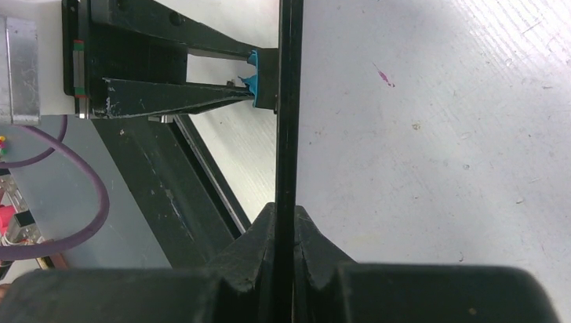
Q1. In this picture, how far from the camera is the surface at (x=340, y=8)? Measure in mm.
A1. Roughly 253 millimetres.

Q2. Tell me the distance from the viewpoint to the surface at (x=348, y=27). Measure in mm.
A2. I'd say 253 millimetres.

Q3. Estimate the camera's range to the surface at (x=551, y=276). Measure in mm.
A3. Around 211 millimetres.

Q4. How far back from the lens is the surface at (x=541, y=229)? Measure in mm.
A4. Looks like 209 millimetres.

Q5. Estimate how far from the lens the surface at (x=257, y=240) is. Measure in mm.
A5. Roughly 100 millimetres.

